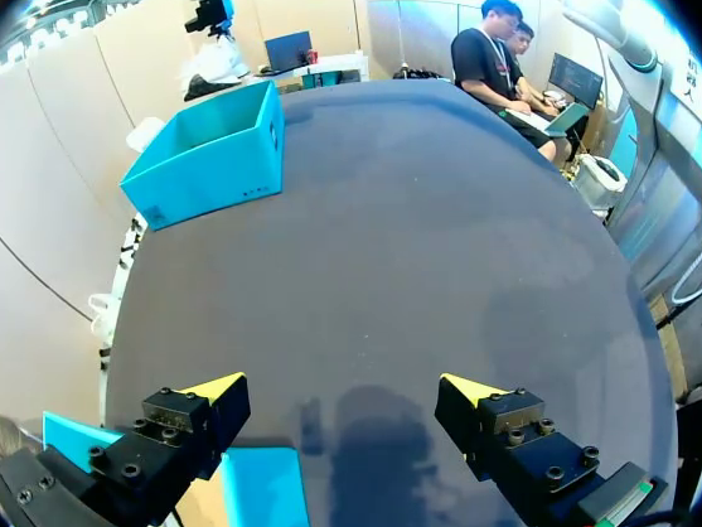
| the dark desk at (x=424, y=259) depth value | 36 centimeters |
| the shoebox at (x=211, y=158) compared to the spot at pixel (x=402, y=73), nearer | the shoebox at (x=211, y=158) |
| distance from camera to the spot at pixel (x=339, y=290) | 34 centimeters |
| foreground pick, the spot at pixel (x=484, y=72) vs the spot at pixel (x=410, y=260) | the spot at pixel (x=410, y=260) |
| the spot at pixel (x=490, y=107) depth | 108 centimeters |
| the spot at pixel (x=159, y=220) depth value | 44 centimeters |
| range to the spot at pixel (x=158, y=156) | 47 centimeters |
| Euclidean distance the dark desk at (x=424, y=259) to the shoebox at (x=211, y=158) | 37 centimeters |
